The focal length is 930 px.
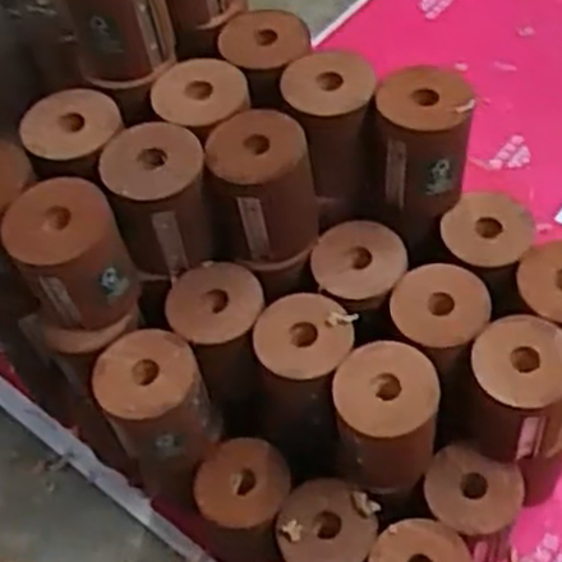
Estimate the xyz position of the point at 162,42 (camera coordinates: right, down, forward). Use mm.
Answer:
(-98, -197, 767)

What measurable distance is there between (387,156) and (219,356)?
0.204 metres

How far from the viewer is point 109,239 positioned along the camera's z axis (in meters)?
0.690

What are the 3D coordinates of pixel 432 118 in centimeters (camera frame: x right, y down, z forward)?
(11.7, -12.6, 70.9)

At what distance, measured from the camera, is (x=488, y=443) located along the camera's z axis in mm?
732

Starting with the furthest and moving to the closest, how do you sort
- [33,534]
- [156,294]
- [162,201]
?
[33,534] → [156,294] → [162,201]

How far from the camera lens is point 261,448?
778 millimetres

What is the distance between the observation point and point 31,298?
0.765m

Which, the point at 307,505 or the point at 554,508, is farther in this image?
the point at 554,508

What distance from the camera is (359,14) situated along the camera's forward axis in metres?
1.216

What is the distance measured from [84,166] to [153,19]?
13.1 centimetres

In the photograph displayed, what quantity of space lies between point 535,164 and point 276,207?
16.62 inches

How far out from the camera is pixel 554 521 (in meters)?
0.818

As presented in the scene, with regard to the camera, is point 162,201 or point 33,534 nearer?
point 162,201

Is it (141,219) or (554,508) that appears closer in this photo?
(141,219)

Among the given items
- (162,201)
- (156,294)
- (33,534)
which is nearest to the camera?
(162,201)

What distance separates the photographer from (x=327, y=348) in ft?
2.360

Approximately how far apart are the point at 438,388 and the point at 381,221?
0.158m

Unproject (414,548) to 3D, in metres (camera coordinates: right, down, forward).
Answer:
(0.103, 0.205, 0.719)

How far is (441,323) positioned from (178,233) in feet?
0.710

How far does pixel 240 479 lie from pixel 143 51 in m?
0.354

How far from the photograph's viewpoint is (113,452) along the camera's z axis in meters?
0.882

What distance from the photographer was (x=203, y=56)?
0.775 metres
